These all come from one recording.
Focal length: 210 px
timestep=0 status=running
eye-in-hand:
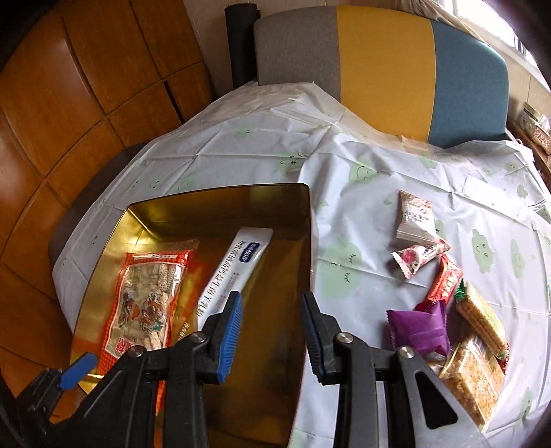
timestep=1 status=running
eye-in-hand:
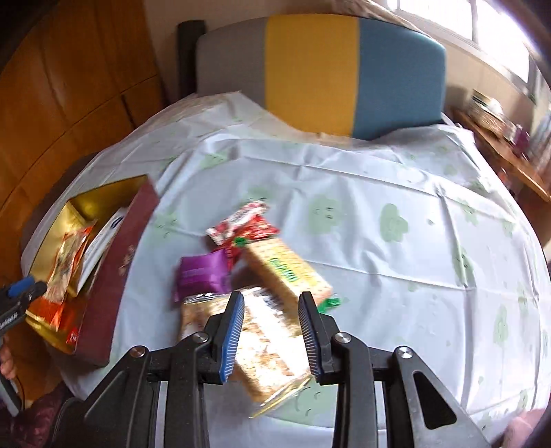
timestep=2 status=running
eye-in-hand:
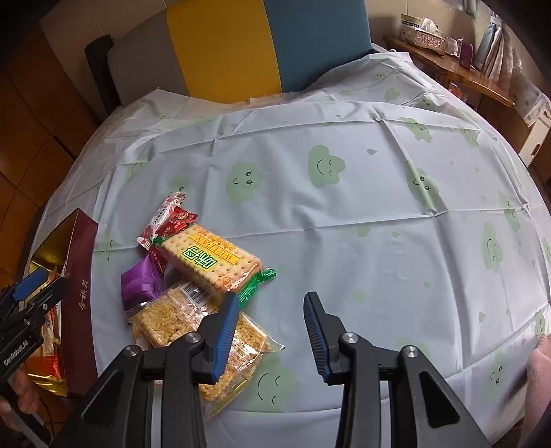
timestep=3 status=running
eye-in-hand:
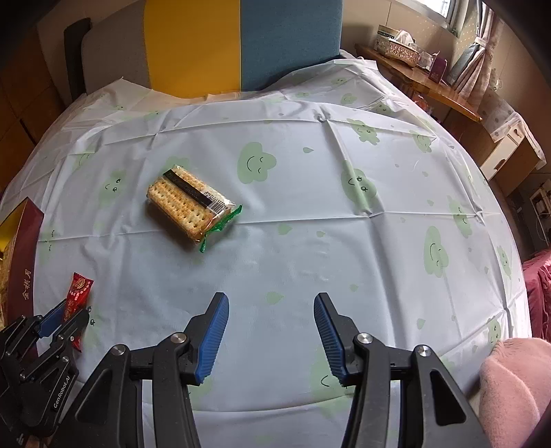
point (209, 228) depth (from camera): 18.0 centimeters
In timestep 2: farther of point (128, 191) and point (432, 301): point (128, 191)
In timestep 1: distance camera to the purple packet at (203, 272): 20.0 centimeters
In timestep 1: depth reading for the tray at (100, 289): 17.1 centimeters
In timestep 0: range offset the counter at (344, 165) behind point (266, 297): 7.4 centimeters
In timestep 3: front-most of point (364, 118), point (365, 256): point (365, 256)
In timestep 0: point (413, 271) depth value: 17.9 centimeters
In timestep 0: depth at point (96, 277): 21.6 centimeters
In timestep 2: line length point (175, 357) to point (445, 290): 21.7 centimeters
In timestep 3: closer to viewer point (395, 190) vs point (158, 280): point (158, 280)
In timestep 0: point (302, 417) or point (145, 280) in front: point (302, 417)
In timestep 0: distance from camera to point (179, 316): 20.4 centimeters
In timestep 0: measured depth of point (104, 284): 22.8 centimeters
